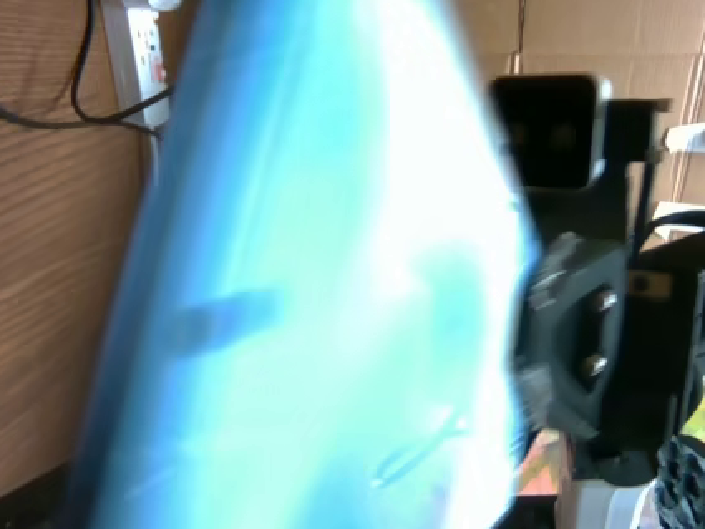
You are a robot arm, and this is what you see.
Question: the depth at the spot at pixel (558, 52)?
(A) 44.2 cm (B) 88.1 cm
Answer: (B) 88.1 cm

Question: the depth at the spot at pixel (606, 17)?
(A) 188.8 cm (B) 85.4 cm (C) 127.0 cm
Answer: (B) 85.4 cm

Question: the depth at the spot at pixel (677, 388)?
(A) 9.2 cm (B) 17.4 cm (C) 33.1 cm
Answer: (B) 17.4 cm

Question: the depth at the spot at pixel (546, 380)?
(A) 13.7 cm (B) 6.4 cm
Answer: (A) 13.7 cm

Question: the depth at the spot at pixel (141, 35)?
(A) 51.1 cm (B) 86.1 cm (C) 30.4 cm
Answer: (A) 51.1 cm

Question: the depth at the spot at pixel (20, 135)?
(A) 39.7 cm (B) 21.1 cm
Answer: (A) 39.7 cm

